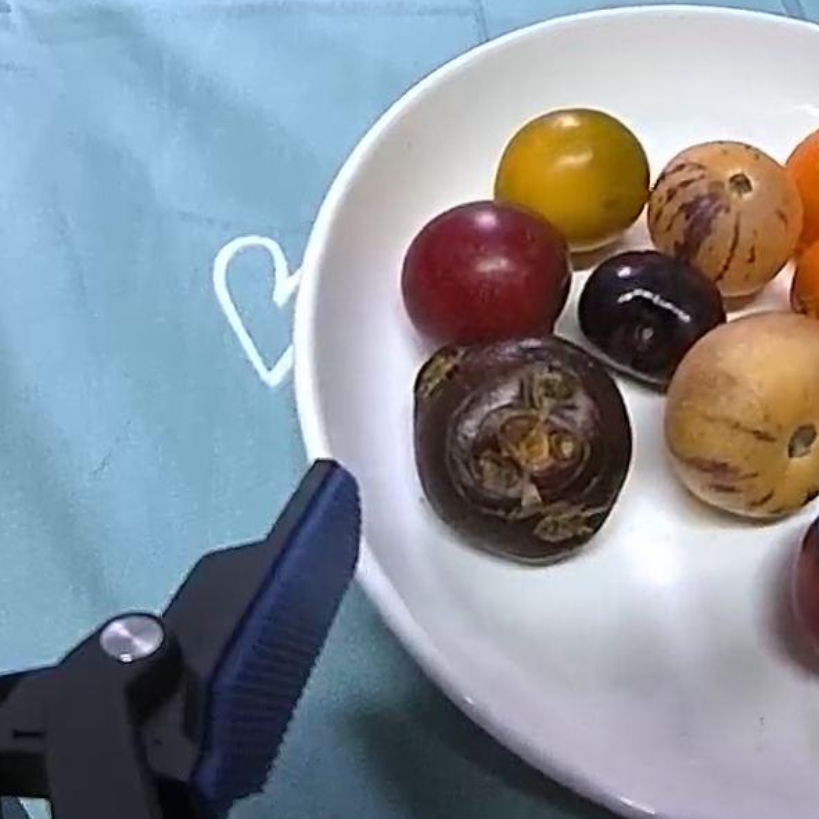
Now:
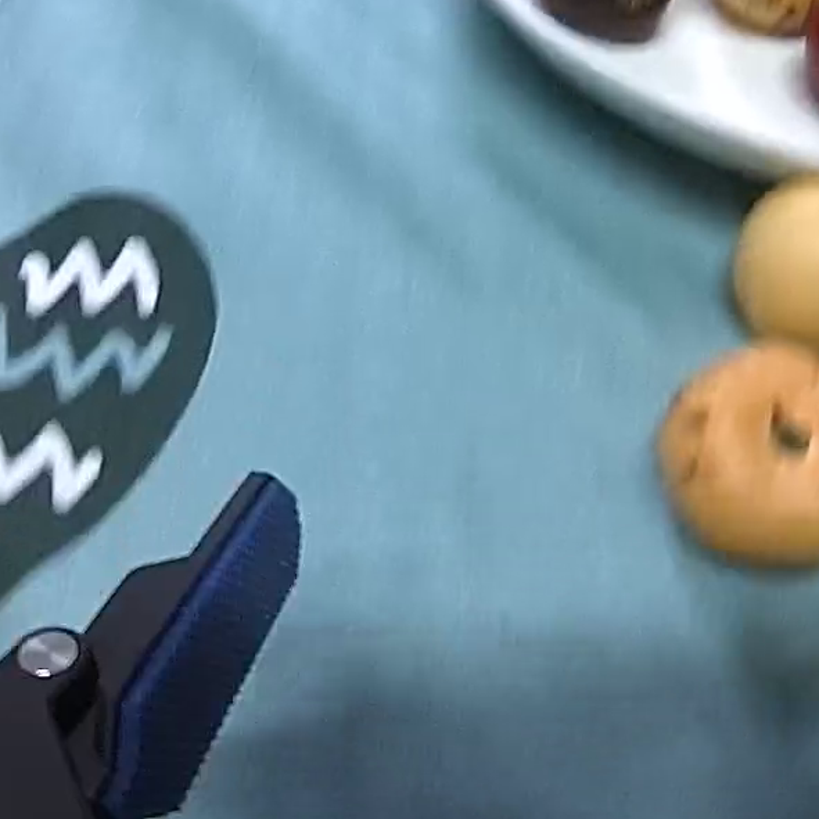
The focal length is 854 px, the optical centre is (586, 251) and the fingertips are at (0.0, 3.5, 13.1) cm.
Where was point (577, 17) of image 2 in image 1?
[478, 531]
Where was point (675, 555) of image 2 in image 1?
out of view
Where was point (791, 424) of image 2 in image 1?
out of view
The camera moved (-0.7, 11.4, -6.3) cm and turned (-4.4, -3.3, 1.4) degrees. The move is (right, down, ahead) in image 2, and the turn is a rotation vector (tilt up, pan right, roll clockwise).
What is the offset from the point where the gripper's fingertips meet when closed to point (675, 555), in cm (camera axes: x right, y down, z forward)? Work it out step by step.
In image 1: out of view, so can't triangulate
Estimated depth ≈ 16.2 cm
Right of the camera ≈ 1.8 cm
Down from the camera ≈ 6.1 cm
Offset = (right, down, depth) - fingertips = (1.8, 6.1, 16.2) - (0.0, 3.5, 13.1) = (1.8, 2.6, 3.1) cm
Would closing now pinch that exact spot? no
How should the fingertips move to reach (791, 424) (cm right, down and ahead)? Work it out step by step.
In image 1: out of view, so can't triangulate
Estimated depth ≈ 15.6 cm
Right of the camera ≈ 3.9 cm
Down from the camera ≈ 3.3 cm
Offset = (right, down, depth) - fingertips = (3.9, 3.3, 15.6) - (0.0, 3.5, 13.1) = (3.9, -0.2, 2.5) cm
Would closing now pinch that exact spot? no
